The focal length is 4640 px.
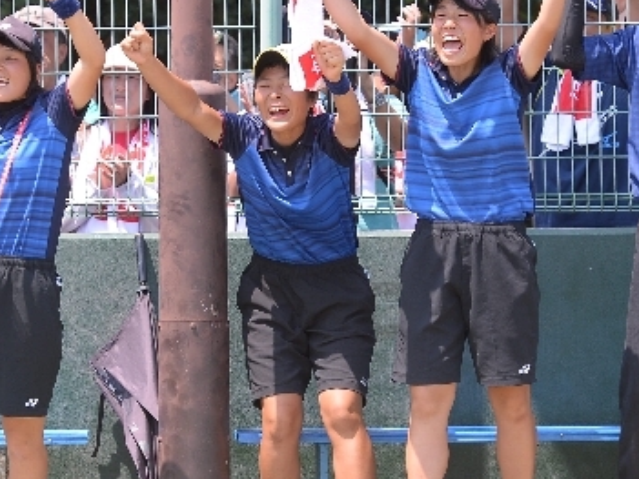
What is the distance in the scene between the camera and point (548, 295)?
1701 cm

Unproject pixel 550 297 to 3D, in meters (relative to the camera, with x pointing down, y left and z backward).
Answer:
(0.21, -0.85, -17.01)

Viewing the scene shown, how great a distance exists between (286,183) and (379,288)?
4.45 feet

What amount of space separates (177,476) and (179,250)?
2.53 ft

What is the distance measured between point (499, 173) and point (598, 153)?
5.31 feet

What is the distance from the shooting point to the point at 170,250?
15.9 m

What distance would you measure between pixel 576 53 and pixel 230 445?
1997 millimetres

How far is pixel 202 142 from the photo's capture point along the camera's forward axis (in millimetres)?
15862

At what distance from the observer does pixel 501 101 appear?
15.7 metres

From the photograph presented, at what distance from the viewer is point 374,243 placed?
16941 mm

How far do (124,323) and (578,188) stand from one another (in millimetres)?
1809

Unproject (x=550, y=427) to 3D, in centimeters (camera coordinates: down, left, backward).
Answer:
(68, -84, -1687)

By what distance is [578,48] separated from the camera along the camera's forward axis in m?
15.7

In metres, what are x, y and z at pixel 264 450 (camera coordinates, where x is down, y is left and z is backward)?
(0.71, 0.18, -15.61)

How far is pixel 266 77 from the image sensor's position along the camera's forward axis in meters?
15.7

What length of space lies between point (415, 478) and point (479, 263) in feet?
2.45

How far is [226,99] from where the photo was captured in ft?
52.5

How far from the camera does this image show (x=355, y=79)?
16890 millimetres
